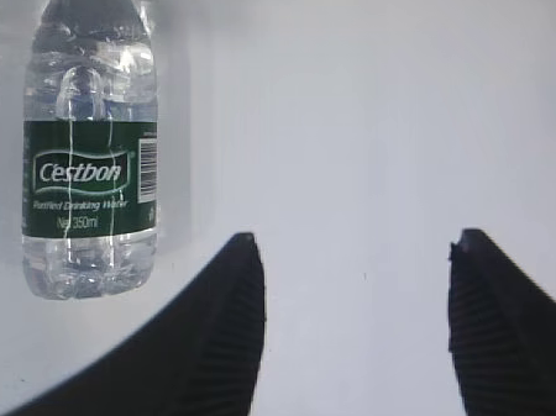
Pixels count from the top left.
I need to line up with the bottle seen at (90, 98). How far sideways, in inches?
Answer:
left by 4.7 in
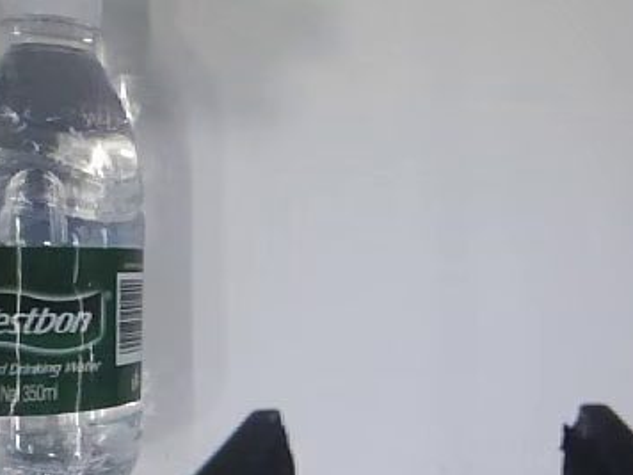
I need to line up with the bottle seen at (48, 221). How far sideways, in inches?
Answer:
left by 4.7 in
